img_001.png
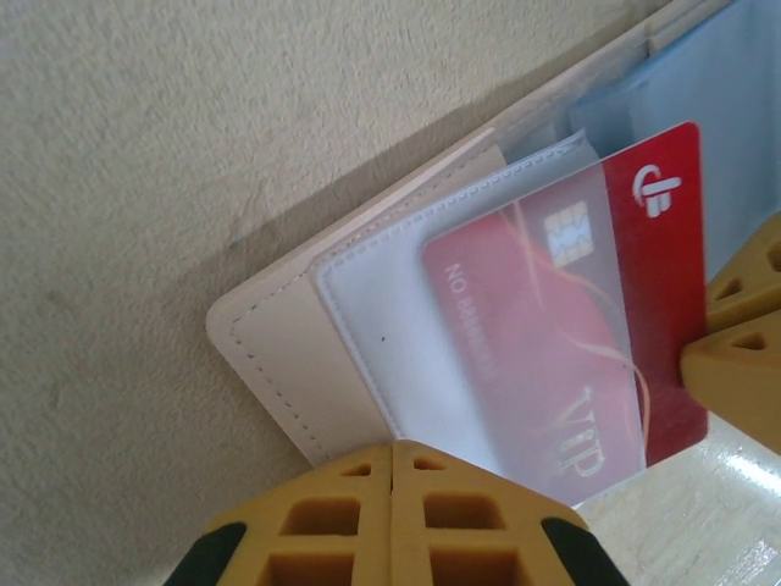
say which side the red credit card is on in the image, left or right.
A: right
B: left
A
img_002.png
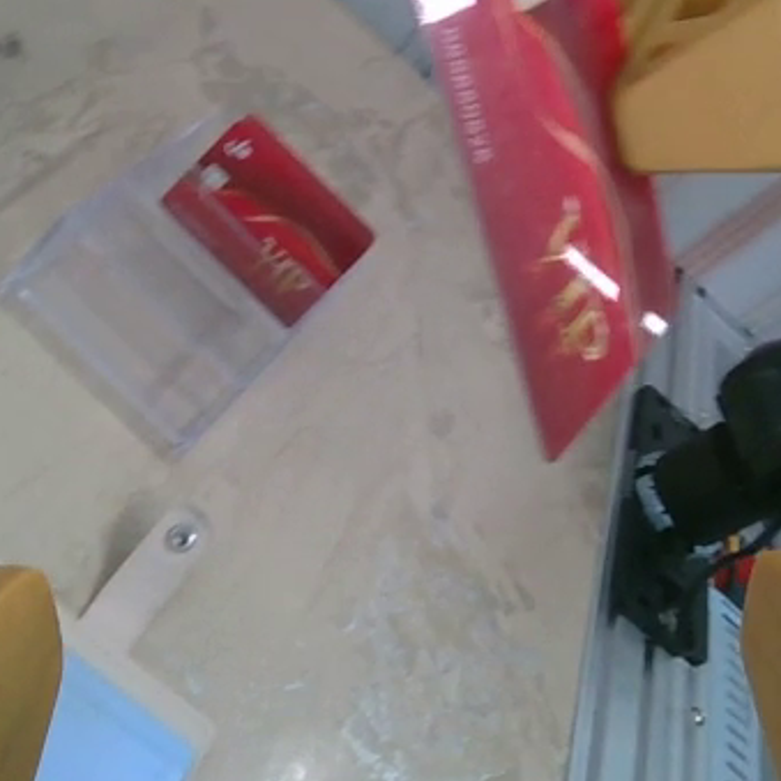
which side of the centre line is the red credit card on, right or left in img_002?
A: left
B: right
A
